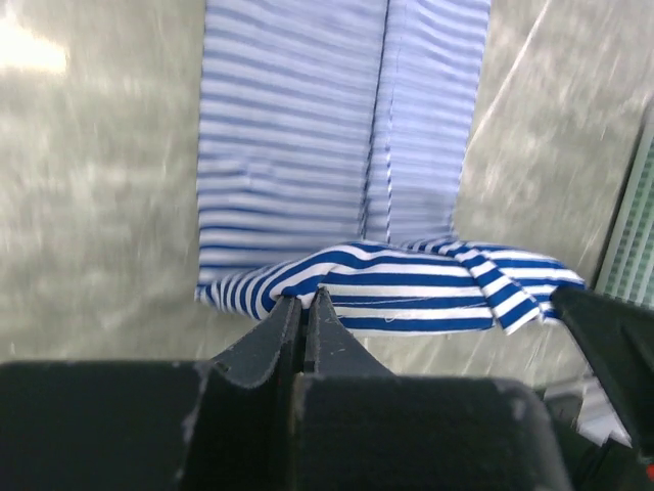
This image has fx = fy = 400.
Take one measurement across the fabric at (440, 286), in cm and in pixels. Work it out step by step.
Actual span ≈ 20.4 cm
Edges: (204, 286), (582, 286)
Span in the image = 582 - 204 = 378 px
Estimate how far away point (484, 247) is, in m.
0.22
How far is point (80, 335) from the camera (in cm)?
19.4
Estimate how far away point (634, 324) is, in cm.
19.1
